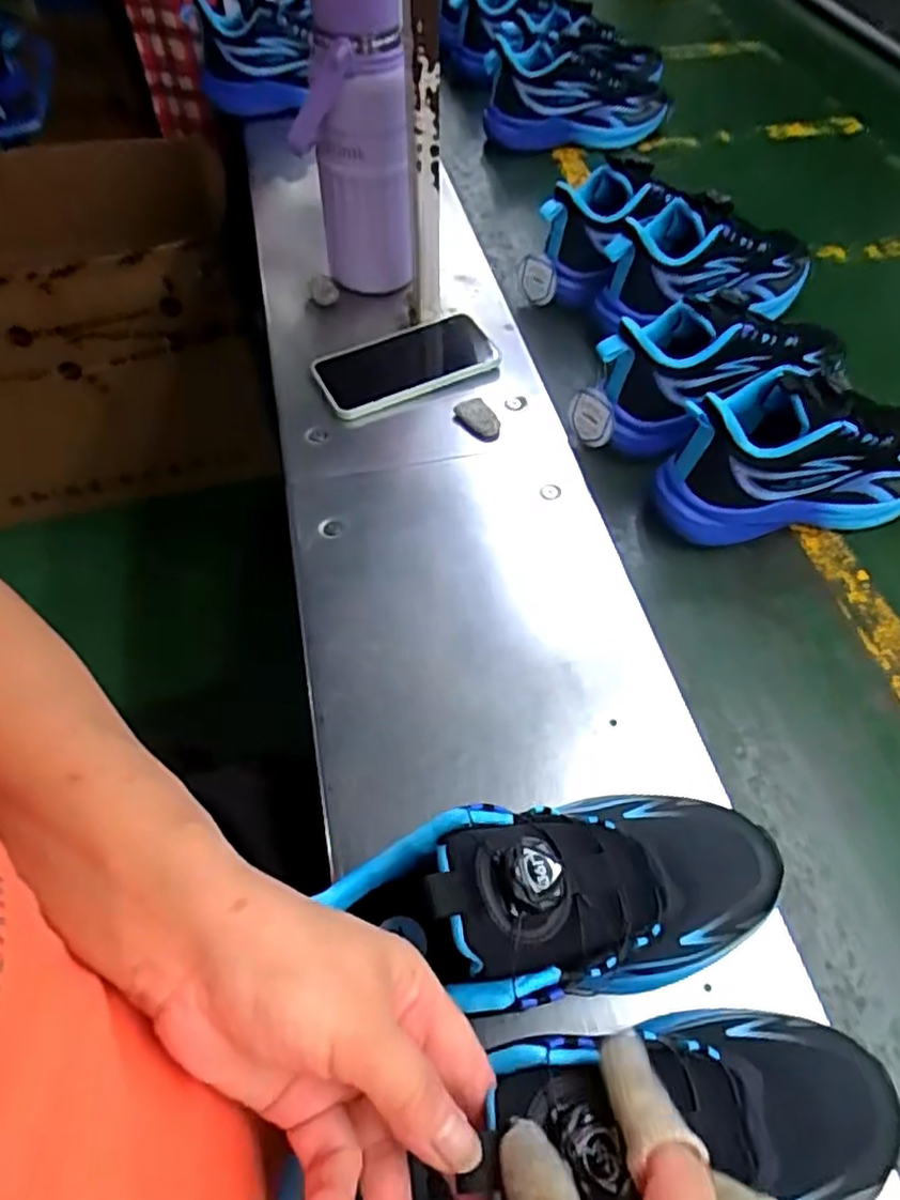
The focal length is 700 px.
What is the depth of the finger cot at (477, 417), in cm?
59.1
